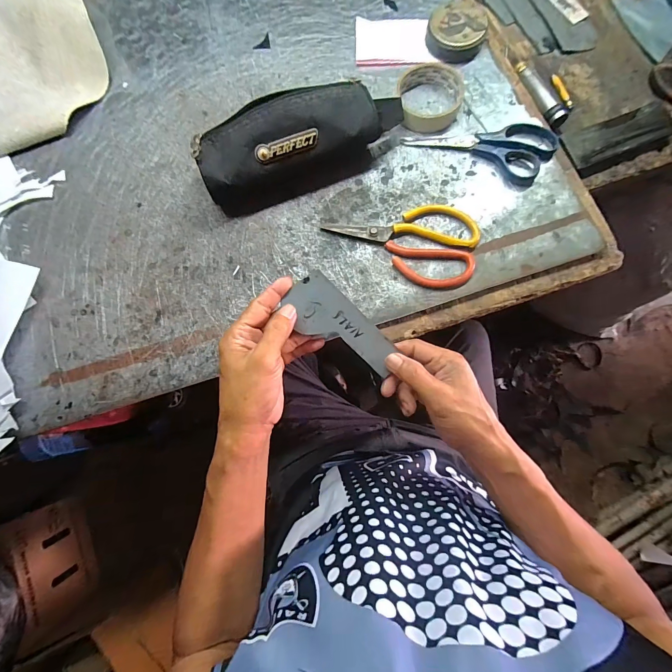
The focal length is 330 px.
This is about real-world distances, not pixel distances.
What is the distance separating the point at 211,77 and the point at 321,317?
400mm

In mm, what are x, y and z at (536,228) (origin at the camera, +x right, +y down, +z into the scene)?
(235, -126, 390)

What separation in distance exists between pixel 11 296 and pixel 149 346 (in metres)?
0.18

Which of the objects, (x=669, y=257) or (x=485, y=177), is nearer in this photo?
(x=485, y=177)

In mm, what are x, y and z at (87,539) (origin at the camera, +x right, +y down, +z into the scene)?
(-872, 716, 1170)

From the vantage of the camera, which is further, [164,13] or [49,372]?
[164,13]

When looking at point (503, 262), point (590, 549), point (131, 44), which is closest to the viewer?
point (590, 549)

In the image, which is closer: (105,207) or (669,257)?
(105,207)

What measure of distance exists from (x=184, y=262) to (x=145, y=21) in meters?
0.39

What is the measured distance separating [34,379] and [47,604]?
3.542 ft

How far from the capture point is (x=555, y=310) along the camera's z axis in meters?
1.13

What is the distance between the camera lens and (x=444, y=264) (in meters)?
0.39

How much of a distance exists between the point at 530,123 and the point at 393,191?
0.630ft

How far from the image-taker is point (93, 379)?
387mm

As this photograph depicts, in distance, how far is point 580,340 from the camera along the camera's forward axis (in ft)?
4.07

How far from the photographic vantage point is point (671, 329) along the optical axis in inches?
49.34

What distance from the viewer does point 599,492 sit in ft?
3.97

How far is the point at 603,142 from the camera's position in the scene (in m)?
0.43

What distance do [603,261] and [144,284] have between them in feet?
1.78

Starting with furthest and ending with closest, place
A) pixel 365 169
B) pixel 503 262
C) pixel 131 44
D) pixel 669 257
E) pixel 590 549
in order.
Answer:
pixel 669 257 → pixel 131 44 → pixel 365 169 → pixel 503 262 → pixel 590 549

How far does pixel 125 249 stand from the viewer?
1.383 feet

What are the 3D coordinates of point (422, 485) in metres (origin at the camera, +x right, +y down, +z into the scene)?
(0.094, 0.163, 0.362)

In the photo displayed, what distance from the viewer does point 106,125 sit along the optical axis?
45.6 cm
